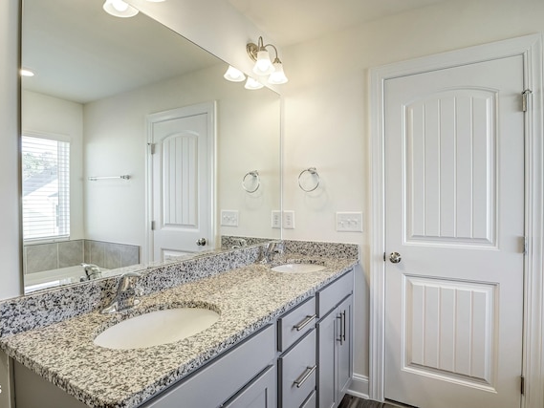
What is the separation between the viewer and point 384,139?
6.32 ft

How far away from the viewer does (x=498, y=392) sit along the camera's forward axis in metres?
1.66

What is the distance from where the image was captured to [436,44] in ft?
5.88

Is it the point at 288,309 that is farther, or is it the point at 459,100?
the point at 459,100

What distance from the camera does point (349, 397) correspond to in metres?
2.00

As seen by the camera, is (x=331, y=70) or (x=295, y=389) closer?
(x=295, y=389)

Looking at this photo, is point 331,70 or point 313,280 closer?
point 313,280

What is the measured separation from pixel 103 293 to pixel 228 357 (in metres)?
0.55

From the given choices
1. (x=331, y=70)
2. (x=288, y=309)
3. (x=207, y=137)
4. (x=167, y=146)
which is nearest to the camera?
(x=288, y=309)

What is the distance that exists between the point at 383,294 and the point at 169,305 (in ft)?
4.31

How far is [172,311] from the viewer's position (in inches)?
48.2

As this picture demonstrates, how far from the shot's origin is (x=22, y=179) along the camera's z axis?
98 cm

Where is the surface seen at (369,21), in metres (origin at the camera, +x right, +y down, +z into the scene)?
(0.61, -1.14, 1.96)

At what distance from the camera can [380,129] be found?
1.93 metres

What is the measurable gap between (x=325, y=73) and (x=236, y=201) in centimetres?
105

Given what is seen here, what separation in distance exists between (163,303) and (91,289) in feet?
0.83

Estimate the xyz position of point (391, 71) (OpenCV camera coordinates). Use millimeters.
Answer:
(723, -802, 1890)

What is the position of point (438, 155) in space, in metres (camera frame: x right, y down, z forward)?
(0.95, -0.28, 1.79)

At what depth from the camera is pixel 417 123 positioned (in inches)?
72.5

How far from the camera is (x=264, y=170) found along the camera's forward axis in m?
2.18

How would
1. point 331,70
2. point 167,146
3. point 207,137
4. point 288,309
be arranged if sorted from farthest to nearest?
point 331,70
point 207,137
point 167,146
point 288,309

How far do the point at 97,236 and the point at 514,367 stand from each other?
6.90ft

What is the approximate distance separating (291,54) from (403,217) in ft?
4.52
